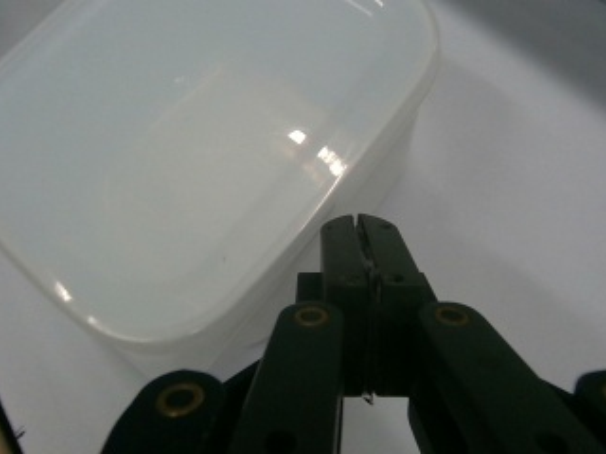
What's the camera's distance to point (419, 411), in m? 0.073 metres
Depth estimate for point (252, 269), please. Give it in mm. 161 millimetres
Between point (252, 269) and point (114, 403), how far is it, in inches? 2.8 inches
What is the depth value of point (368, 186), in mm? 167 millimetres
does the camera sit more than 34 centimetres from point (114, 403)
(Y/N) N
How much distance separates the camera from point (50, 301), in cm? 17.2 centimetres
